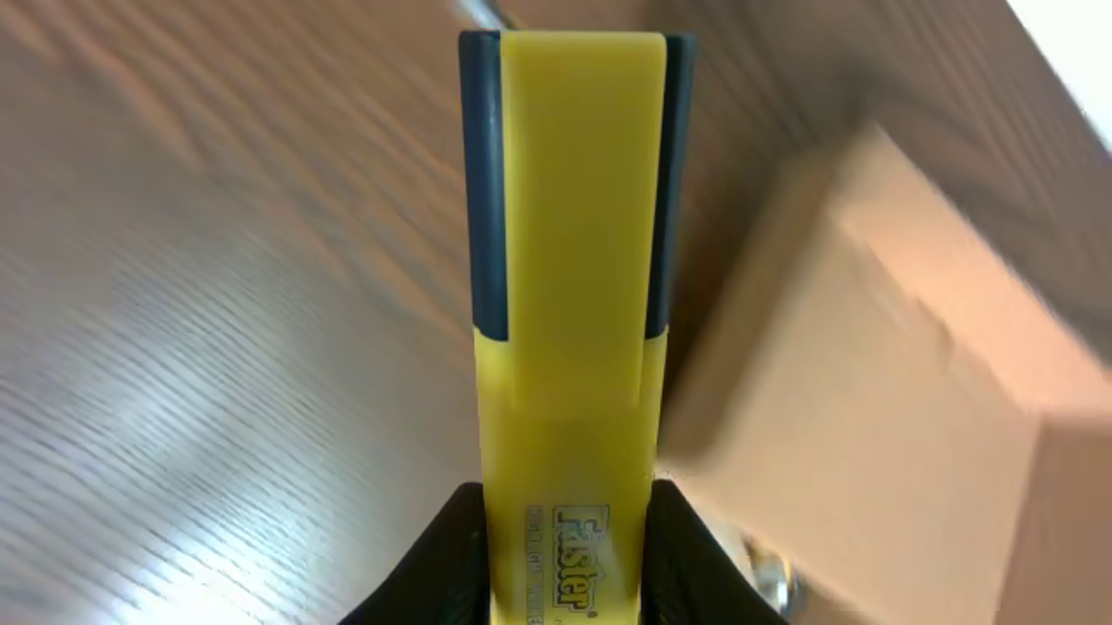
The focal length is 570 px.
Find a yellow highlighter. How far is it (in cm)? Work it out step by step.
Position in the image: (570, 261)
Edges: (475, 328), (666, 328)
Size in pixels = 666 - 475 = 191 px
Real size ≈ 2.4 cm
Distance from the camera = focal length · real size / size in pixels = 570 · 2.4 / 191 = 7.2 cm
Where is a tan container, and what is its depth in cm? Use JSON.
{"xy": [904, 363], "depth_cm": 24.1}
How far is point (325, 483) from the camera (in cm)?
25.7
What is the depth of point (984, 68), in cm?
31.9
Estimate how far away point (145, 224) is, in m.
0.226
